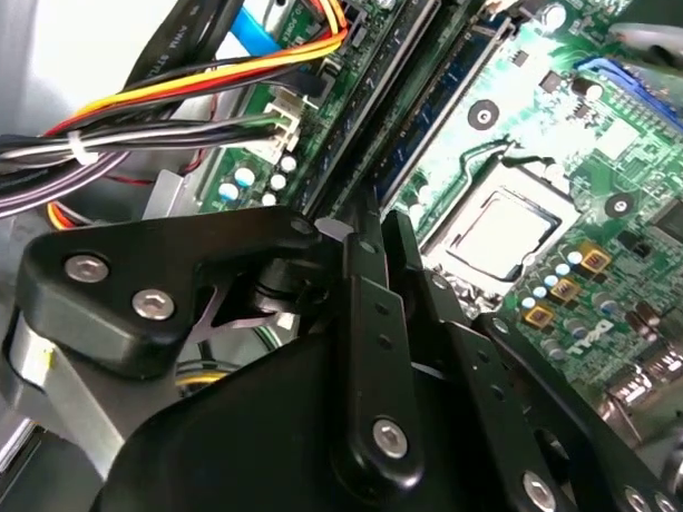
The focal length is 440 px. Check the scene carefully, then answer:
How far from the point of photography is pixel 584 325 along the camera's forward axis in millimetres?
220

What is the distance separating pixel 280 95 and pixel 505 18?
7.6 cm

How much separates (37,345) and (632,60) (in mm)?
172

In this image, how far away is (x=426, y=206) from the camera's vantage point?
0.612 feet

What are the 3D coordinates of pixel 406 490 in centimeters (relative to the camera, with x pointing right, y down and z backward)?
(0.9, 3.3, -6.1)

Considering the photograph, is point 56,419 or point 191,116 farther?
point 191,116

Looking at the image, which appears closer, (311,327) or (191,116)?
(311,327)

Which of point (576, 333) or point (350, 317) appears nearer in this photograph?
point (350, 317)

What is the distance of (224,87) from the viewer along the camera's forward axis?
11.7 cm

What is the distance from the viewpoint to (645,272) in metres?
0.204

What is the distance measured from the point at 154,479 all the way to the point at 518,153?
167 mm

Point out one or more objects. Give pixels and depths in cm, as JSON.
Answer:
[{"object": "processor socket", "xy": [500, 226], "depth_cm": 18.7}]

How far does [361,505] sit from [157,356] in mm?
38

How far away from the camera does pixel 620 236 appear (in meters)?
0.195

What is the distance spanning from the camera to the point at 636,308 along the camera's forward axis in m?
0.216

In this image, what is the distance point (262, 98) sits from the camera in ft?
0.541

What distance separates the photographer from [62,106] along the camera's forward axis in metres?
0.185

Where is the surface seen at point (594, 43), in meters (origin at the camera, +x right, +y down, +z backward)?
(0.089, -0.075, -0.153)
